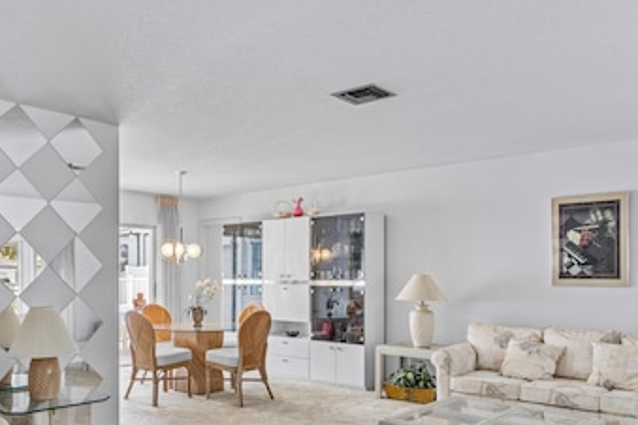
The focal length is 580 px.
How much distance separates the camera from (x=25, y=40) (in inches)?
110

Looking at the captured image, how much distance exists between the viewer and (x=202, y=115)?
4.19 meters

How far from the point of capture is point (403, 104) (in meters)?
4.05

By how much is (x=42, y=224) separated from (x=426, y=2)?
2.82m

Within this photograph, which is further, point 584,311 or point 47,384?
point 584,311

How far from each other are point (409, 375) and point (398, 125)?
2.62 metres

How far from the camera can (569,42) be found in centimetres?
308

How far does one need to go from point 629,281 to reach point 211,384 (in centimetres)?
397

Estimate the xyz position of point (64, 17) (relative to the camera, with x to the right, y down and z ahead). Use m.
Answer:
(-1.15, -0.86, 2.58)

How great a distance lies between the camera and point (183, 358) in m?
5.51

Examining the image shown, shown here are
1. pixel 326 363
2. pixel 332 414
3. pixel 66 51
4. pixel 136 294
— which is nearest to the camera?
pixel 66 51

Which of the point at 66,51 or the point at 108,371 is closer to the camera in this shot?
the point at 66,51

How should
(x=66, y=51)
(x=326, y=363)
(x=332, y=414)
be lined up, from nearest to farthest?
(x=66, y=51) < (x=332, y=414) < (x=326, y=363)

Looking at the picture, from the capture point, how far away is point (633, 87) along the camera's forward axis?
3.83 m

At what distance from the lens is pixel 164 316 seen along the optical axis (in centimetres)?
668

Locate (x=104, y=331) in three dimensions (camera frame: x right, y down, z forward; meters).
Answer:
(-1.60, 0.89, 4.08)

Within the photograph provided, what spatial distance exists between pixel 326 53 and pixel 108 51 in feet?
3.69

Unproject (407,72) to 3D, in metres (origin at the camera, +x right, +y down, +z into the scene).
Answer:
(0.48, -0.77, 3.43)

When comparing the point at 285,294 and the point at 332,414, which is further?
the point at 285,294

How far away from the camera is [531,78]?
3.60 metres

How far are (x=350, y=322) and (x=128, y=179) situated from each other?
3135mm

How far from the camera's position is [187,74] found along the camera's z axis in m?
3.33

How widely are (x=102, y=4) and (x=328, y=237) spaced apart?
14.9 ft
